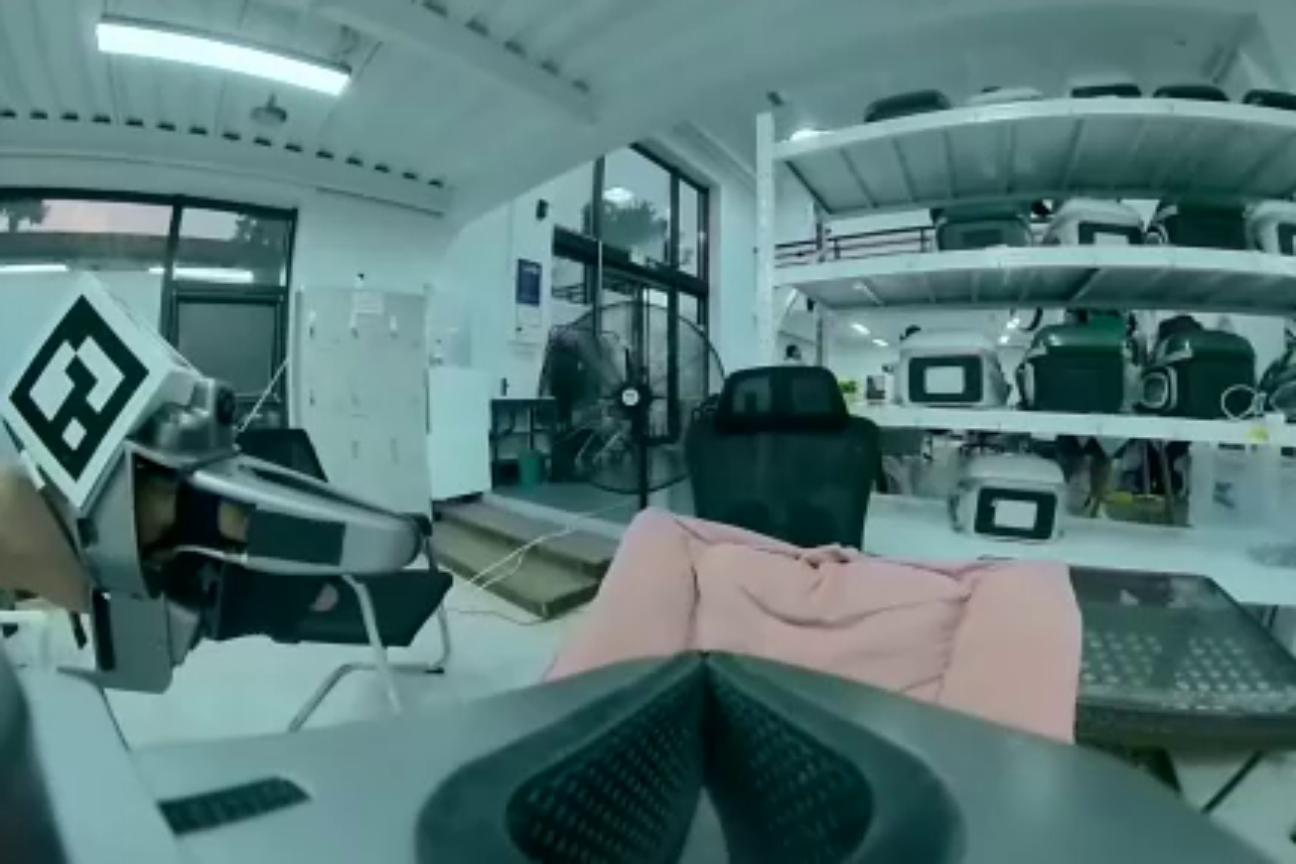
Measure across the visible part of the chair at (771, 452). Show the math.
Actual size: about 52.1 cm
Opposite edges: (686, 449), (879, 457)
Apparent size = sqrt((879 - 686)^2 + (457 - 449)^2) = 193 px
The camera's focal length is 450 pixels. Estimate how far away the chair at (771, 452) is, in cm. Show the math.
Depth = focal length * actual size / apparent size = 450 * 52.1 / 193 = 121.5 cm
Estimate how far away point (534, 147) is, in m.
2.77
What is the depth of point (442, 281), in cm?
361.0
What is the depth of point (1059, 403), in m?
1.06
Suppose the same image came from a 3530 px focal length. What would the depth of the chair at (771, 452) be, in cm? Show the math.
Depth = focal length * actual size / apparent size = 3530 * 52.1 / 193 = 952.9 cm
